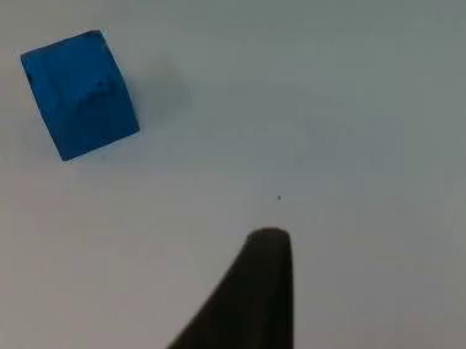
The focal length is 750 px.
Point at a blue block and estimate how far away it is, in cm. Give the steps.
Location: (75, 79)
Edges: (60, 41), (101, 145)
Apparent size = √((101 − 60)² + (145 − 41)²) = 112 px
True size ≈ 6.8 cm
Distance from the camera = focal length × true size / apparent size = 750 × 6.8 / 112 = 45.5 cm
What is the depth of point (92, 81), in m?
0.44
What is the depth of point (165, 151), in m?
0.47
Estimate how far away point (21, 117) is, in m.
0.48
